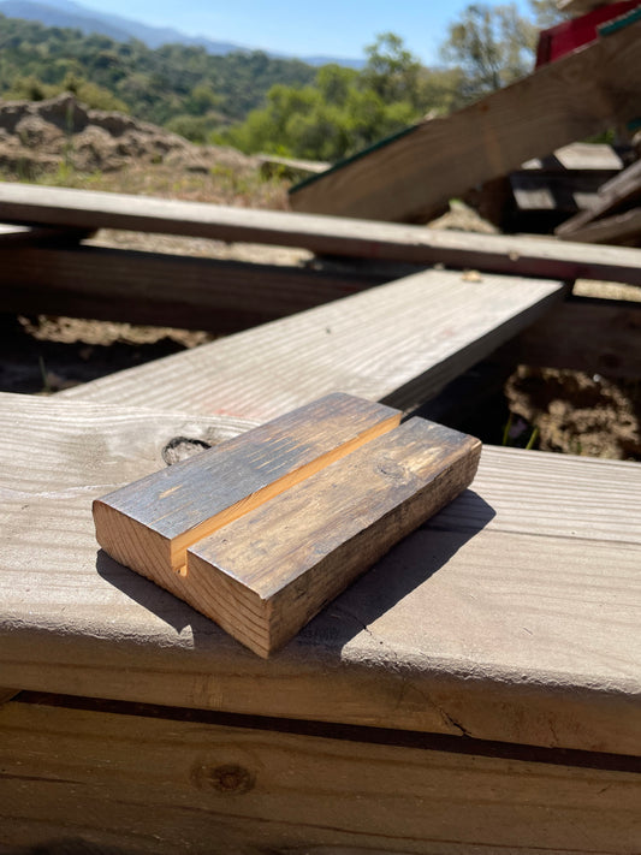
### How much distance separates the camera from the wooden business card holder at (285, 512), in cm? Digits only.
30.9

